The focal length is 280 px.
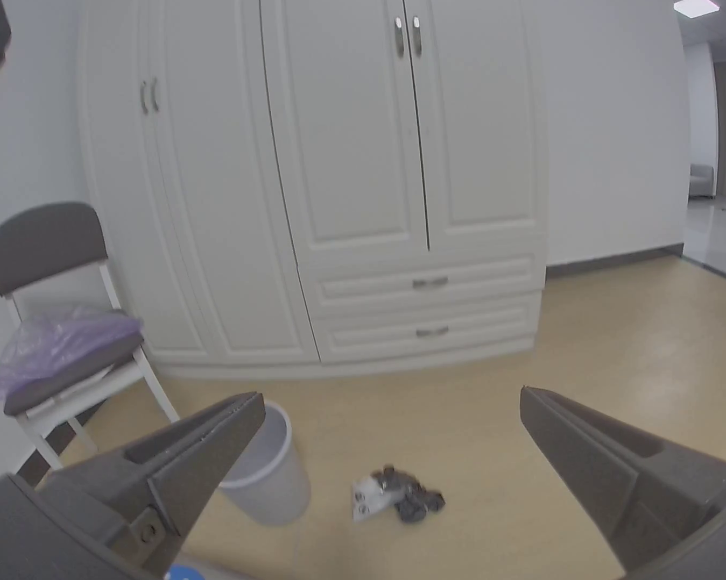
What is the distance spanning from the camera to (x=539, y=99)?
0.593 meters

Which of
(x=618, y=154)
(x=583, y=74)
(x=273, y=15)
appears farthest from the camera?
(x=618, y=154)

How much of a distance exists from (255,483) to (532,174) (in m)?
1.015

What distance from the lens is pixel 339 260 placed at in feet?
2.727

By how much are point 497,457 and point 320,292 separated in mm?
690

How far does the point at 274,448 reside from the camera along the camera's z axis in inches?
26.83

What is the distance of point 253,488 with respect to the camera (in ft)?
1.496

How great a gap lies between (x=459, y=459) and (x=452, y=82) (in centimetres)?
100.4

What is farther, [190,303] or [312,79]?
[190,303]

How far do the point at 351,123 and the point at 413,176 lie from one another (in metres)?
0.223

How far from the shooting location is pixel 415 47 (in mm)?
559

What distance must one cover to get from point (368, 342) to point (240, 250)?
51.4cm

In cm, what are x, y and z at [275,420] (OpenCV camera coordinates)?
(-20.9, 31.0, 63.0)

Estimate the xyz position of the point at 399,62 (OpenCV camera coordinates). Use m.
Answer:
(0.086, -0.594, 0.584)

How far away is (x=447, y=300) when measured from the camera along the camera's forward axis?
87.2 centimetres

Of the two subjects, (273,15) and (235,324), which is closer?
(273,15)

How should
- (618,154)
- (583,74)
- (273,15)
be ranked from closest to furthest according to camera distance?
(273,15), (583,74), (618,154)

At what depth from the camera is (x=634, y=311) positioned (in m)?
0.980

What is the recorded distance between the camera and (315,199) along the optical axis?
759mm

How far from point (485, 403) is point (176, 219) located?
1140 millimetres

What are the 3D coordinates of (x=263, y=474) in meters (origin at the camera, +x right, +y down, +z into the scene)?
(-0.184, 0.340, 0.456)

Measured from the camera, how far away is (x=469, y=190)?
2.382 ft
